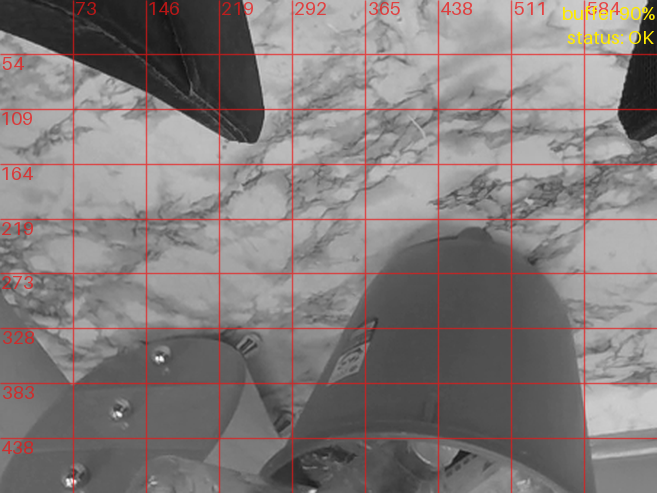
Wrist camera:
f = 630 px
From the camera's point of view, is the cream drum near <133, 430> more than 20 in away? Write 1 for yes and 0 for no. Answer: 1
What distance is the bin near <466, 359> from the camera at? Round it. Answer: 16 in
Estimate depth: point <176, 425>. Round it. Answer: 25 in
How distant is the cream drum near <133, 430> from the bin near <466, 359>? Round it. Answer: 14 in
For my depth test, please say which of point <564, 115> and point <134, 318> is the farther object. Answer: point <134, 318>
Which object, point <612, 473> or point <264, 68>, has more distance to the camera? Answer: point <612, 473>
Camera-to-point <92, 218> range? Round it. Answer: 28 in
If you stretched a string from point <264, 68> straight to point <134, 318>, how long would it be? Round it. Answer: 15 in
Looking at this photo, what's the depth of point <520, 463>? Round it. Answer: 14 in
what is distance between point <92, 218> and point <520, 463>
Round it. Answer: 21 in
